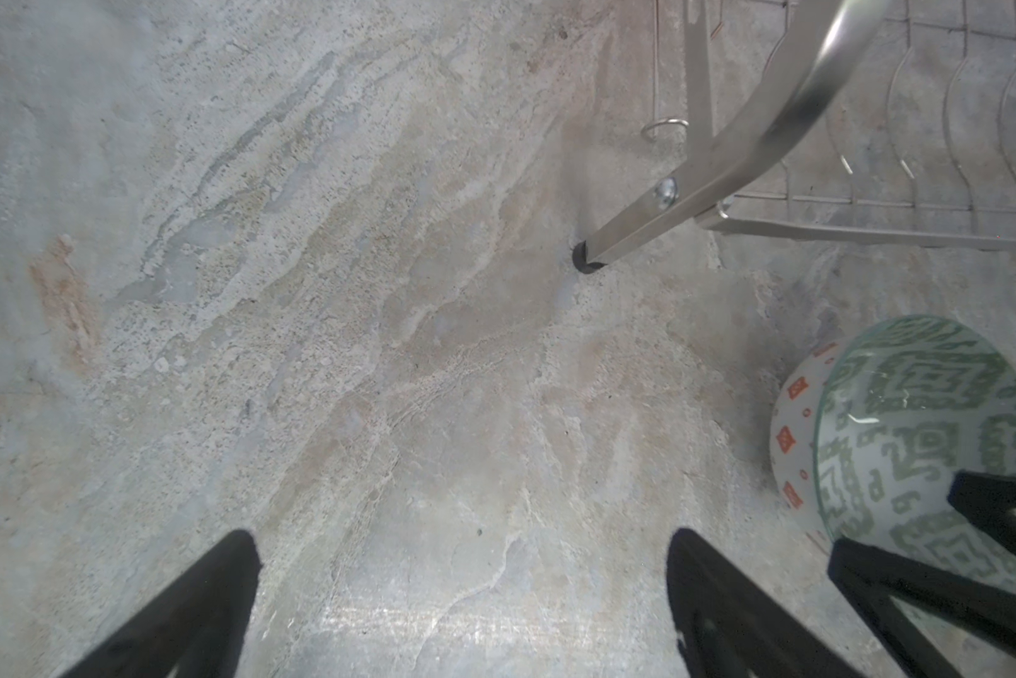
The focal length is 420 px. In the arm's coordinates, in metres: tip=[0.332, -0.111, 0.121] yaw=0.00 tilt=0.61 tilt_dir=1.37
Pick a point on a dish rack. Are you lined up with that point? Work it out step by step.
Dish rack: pixel (898, 132)
Where the gripper would land, going straight down: (425, 455)
Offset right in the picture ≈ 0.291 m
Offset up in the picture ≈ 0.174 m
Picture right, in the arm's axes = (cos(yaw), sin(yaw)) = (cos(0.00), sin(0.00)) = (1.000, 0.000)
Picture up, in the arm's axes = (-sin(yaw), cos(yaw)) = (0.000, 1.000)
Move = offset right × picture right + offset up × picture up = 0.291 × (1.000, 0.000) + 0.174 × (0.000, 1.000) = (0.291, 0.174) m
Goal = tip + move = (0.332, -0.111) + (0.291, 0.174) = (0.623, 0.063) m
Length of the move = √(0.291² + 0.174²) = 0.339 m
Lined up (within 0.02 m)? 0.339 ≥ 0.02, so no
